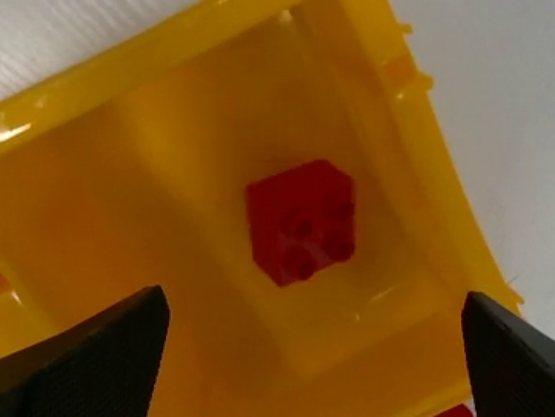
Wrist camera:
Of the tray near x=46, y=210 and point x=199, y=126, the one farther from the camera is point x=199, y=126.
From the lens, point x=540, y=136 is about 23.4 cm away.
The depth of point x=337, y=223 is 22.0 cm.
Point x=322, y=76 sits 21.5 cm from the camera.
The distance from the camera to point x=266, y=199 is 22.0 cm.
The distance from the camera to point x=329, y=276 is 24.3 cm.
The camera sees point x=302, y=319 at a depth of 24.8 cm.
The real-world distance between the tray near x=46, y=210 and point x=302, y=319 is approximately 10.9 cm.
